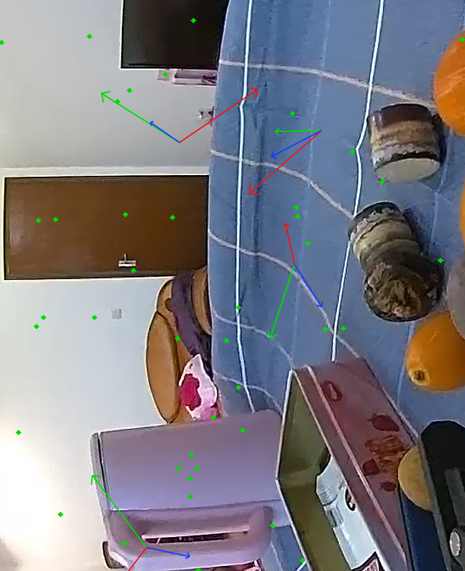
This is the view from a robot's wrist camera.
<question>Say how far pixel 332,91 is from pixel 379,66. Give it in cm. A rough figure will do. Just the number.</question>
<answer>8</answer>
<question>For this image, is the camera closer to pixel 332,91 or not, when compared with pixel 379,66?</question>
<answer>No.</answer>
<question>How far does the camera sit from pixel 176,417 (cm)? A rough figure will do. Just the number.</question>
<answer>403</answer>
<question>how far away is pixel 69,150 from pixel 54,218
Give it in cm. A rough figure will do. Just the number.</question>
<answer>73</answer>
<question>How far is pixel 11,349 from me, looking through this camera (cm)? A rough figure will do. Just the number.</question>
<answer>427</answer>
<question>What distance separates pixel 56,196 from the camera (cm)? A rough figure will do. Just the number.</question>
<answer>440</answer>
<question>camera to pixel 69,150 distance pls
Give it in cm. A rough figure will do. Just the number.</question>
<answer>390</answer>
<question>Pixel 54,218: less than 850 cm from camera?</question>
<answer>Yes.</answer>
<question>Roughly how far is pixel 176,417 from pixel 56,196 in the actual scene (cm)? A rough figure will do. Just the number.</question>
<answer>212</answer>
